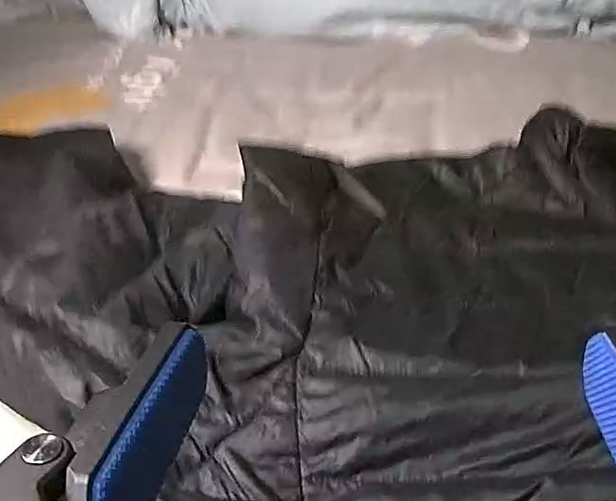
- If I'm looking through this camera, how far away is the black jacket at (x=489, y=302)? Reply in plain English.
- Relative to the camera, the black jacket at (x=489, y=302) sits at a depth of 24.2 cm.
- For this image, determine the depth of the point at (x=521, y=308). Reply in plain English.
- From the viewpoint of this photo, the point at (x=521, y=308) is 24.0 cm away.
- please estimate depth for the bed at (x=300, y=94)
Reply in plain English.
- As far as I can tell, the bed at (x=300, y=94) is 47.1 cm from the camera.
